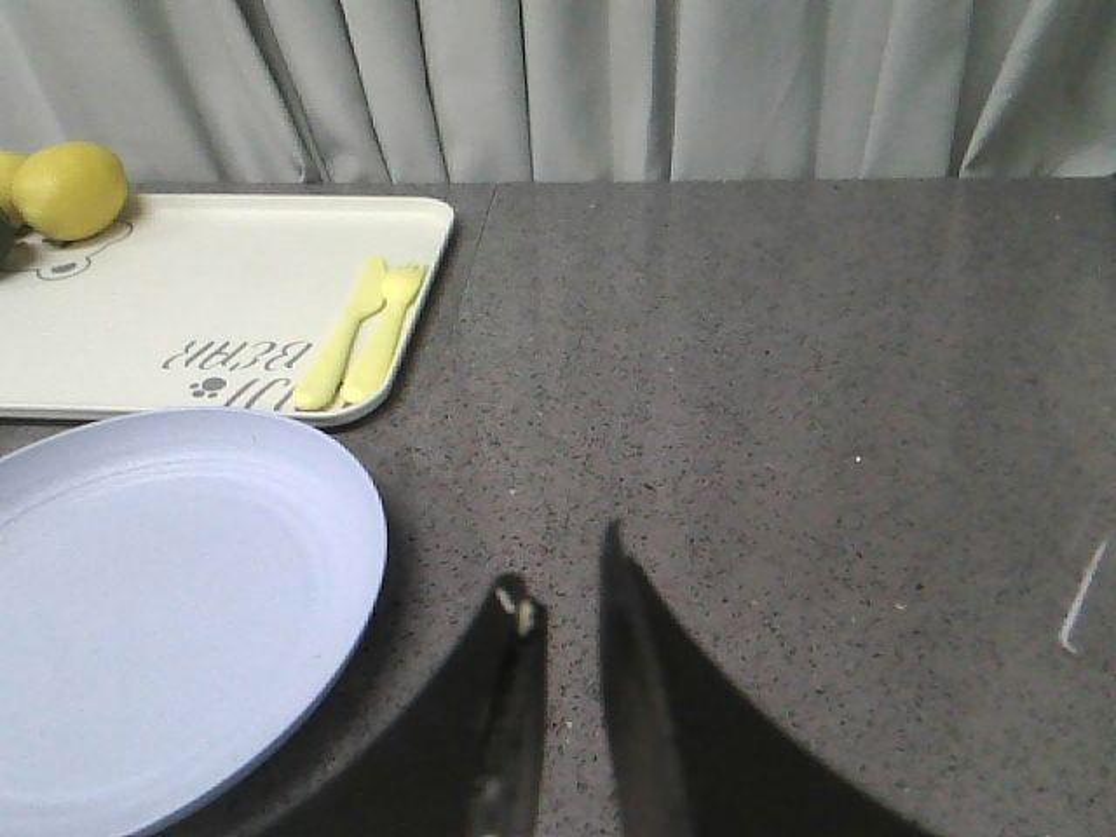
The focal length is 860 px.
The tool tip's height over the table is 199mm.
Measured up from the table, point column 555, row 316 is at 0mm.
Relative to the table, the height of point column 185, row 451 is 16mm.
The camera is 296mm above the table.
